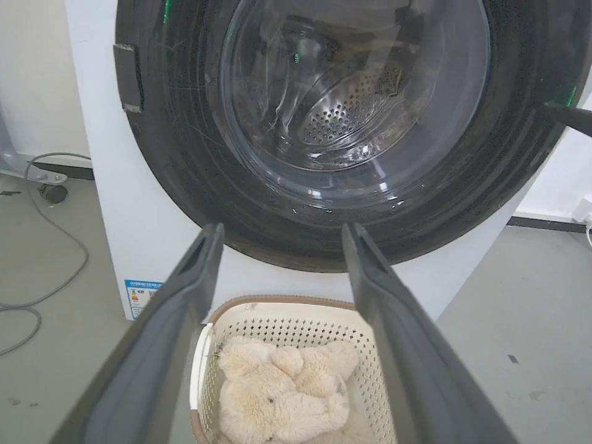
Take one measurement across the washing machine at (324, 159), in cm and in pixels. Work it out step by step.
Real size: about 55.0 cm
Edges: (92, 159), (544, 159)
Apparent size = 544 - 92 = 452 px
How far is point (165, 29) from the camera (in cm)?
27.1
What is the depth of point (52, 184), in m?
0.83
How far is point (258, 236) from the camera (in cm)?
41.1
